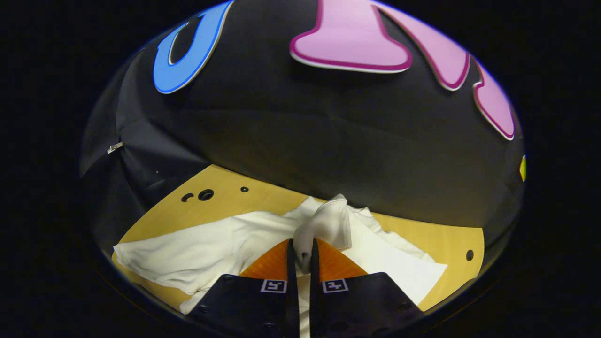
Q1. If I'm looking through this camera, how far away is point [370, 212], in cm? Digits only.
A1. 34.6

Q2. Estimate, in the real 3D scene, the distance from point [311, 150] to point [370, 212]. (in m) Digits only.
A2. 0.250

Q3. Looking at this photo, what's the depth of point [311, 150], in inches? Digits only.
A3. 9.5

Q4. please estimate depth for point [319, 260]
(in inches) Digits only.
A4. 3.8

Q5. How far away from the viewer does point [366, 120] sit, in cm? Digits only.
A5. 16.1

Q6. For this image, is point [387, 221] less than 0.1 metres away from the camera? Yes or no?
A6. No.

